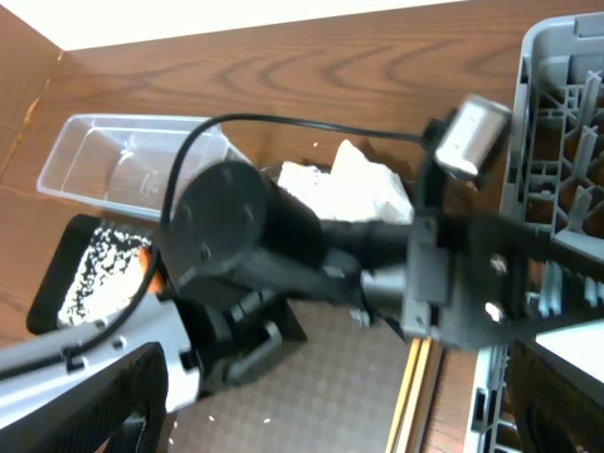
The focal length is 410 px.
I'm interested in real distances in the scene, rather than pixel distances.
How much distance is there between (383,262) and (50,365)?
0.184 metres

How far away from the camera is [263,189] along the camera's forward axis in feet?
0.634

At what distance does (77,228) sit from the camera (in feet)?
2.246

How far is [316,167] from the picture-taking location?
19.83 inches

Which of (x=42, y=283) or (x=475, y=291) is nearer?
(x=475, y=291)

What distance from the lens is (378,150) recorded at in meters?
0.500

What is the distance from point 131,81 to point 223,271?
734mm

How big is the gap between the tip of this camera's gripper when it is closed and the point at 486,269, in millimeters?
119

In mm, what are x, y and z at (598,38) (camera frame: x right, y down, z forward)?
(265, -168, 340)

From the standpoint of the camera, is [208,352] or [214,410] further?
[214,410]

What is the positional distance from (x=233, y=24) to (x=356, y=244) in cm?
60.8

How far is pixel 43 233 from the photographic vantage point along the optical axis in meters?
0.764

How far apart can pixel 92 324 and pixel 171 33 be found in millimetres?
695

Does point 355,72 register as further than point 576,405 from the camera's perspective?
Yes

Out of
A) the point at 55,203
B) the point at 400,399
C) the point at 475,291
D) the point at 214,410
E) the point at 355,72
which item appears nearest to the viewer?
the point at 475,291

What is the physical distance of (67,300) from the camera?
671 mm

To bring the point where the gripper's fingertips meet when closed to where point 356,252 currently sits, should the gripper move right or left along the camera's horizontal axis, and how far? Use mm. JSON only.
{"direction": "right", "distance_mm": 24}

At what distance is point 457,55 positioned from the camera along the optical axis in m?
0.490

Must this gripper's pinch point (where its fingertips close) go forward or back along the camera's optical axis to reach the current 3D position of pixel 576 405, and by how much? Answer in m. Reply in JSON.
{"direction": "back", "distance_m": 0.029}

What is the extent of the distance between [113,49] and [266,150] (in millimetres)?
515

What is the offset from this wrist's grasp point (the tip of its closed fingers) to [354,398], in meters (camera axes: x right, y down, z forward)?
(0.047, 0.141, 0.320)

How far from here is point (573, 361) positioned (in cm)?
20.3

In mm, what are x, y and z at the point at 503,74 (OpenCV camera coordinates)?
(235, -176, 454)

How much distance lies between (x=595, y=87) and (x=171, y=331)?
380 millimetres

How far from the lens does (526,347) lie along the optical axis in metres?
0.080

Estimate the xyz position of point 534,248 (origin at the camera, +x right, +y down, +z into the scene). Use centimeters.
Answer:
(10.8, 1.0, 18.1)

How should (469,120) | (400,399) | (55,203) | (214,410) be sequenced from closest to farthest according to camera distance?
(469,120), (400,399), (214,410), (55,203)
